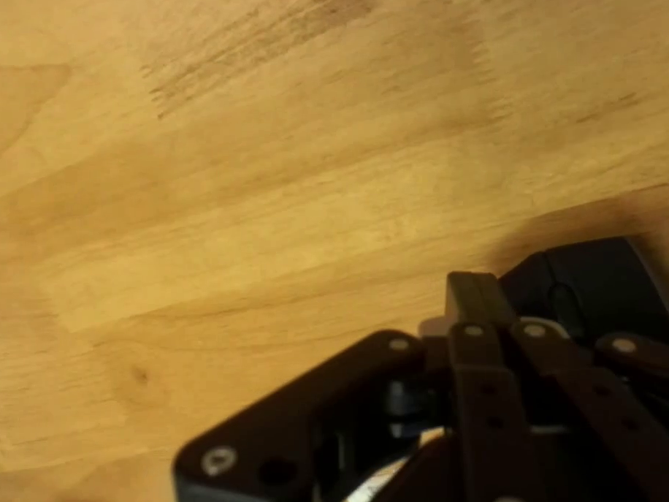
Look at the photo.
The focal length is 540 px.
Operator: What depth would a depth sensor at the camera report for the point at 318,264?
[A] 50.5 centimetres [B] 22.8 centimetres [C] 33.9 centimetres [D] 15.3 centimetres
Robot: B
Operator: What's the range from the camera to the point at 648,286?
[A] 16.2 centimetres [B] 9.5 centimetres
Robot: A
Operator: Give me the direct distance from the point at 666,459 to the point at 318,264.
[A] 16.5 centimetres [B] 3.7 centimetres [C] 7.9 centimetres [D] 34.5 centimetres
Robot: A
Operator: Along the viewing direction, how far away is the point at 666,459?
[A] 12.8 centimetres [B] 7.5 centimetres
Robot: B
